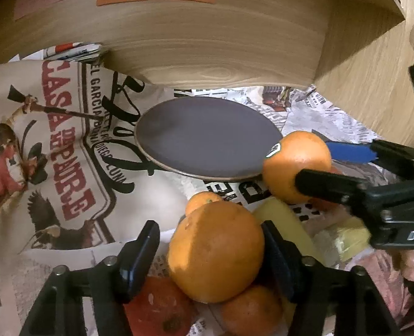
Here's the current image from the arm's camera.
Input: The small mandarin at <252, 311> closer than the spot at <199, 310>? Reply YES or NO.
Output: YES.
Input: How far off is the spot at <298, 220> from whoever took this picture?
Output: 12.9 cm from the camera.
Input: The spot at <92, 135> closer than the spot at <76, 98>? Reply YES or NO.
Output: NO.
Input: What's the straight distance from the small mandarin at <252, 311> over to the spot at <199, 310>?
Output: Approximately 4.1 cm.
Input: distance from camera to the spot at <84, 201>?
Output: 15.6 cm or so.
